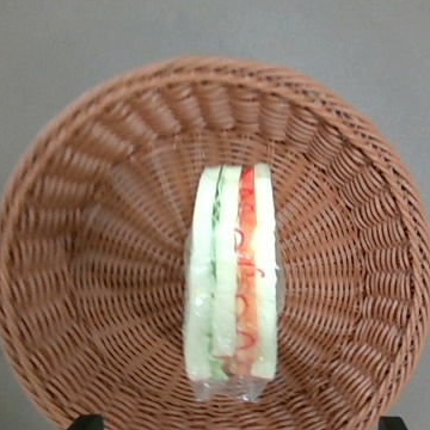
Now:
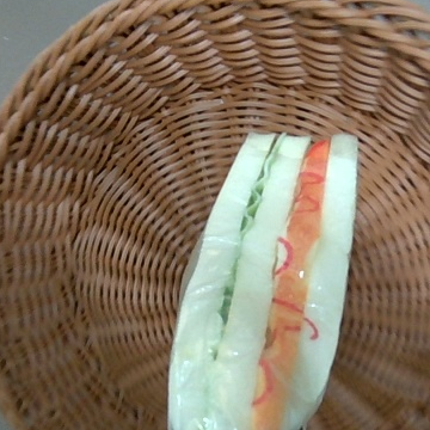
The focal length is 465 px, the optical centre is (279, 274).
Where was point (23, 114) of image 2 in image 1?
[35, 175]
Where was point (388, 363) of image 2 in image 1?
[322, 310]
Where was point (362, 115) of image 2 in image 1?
[276, 143]
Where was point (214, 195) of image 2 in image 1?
[183, 211]
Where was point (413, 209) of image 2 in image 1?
[321, 201]
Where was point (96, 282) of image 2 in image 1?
[94, 294]
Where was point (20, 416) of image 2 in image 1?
[58, 406]
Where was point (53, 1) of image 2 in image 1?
[23, 83]
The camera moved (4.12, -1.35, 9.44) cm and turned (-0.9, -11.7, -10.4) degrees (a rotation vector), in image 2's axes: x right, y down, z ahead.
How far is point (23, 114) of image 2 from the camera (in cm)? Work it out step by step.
Same point in image 1: (35, 175)
Lens distortion: small
Without the rotation = (35, 175) rotated by (0.9, 11.7, 10.4) degrees = (165, 144)
Shift in x = 165 − 23 = 142 px
Pixels from centre = 165 − 279 = -114 px
Depth = (focal length × move right − pixels from centre × move ahead) / shift = (465 × 4.12 − (-114) × 9.44) / 142 = (1915.8 − (-1076.16)) / 142 = 2991.96 / 142 = 21.1 cm
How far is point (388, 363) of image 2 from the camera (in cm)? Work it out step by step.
Same point in image 1: (322, 310)
Lens distortion: small
Without the rotation = (322, 310) rotated by (0.9, 11.7, 10.4) degrees = (413, 320)
Shift in y = 320 − 363 = -43 px
Pixels from centre = 320 − 274 = 46 px
Depth = (focal length × move down − pixels from centre × move ahead) / shift = (465 × (-1.35) − 46 × 9.44) / (-43) = (-627.75 − 434.24) / (-43) = -1061.99 / (-43) = 24.7 cm
